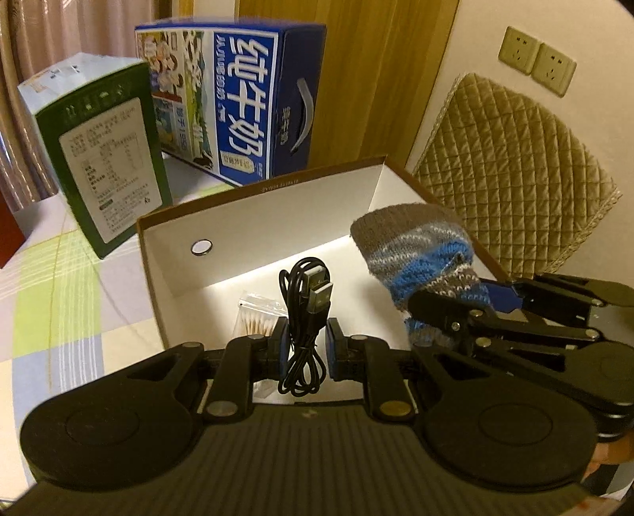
[request] What's farther from the viewpoint: the surface at (169,84) or the surface at (198,213)?
[reply] the surface at (169,84)
[request] which one closer to camera, the surface at (436,158) or the surface at (218,69)?
[reply] the surface at (218,69)
[request] Where along the depth axis is the surface at (414,102), counting from the camera?
[reply] approximately 621 mm
[request] Distance of the surface at (533,217) from the lens?
[reply] approximately 448 mm
[request] Depth of the surface at (335,232) from the viewer?
[reply] approximately 342 mm
[request] Distance from the surface at (436,158) to the surface at (198,213)?
[reply] approximately 575 mm
[request] What distance separates the surface at (218,69) from the surface at (533,217)?
[reply] approximately 579 mm
